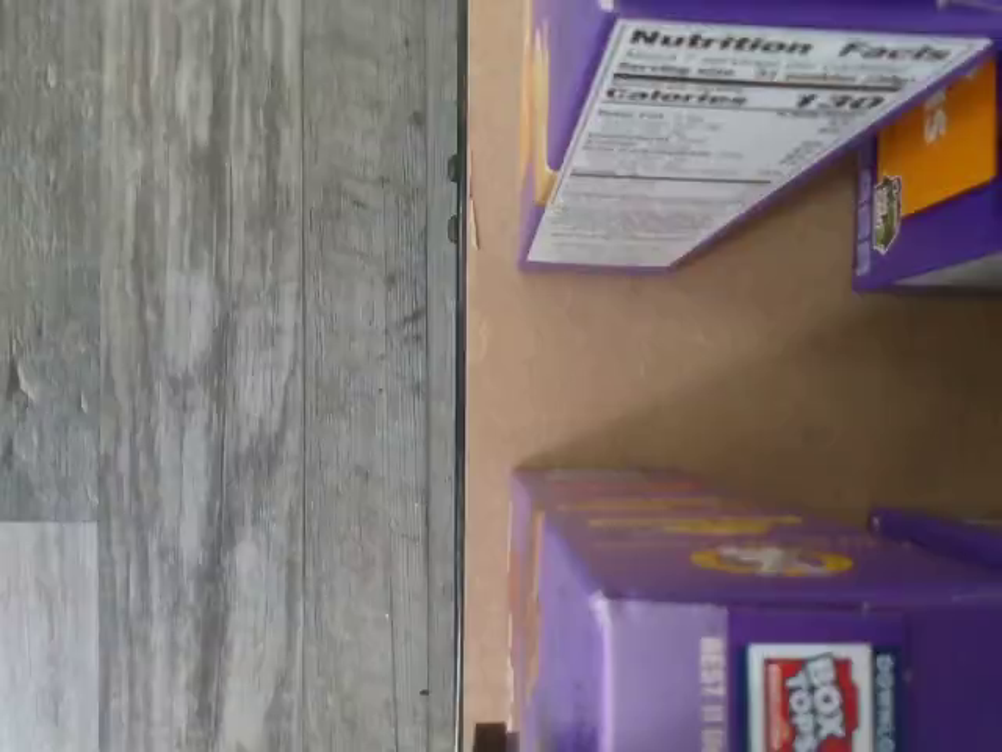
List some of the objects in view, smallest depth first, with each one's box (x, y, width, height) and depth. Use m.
- purple cracker box: [509, 472, 493, 280]; 0.097 m
- purple cracker box: [520, 0, 482, 269]; 0.140 m
- purple cracker box: [870, 508, 132, 64]; 0.234 m

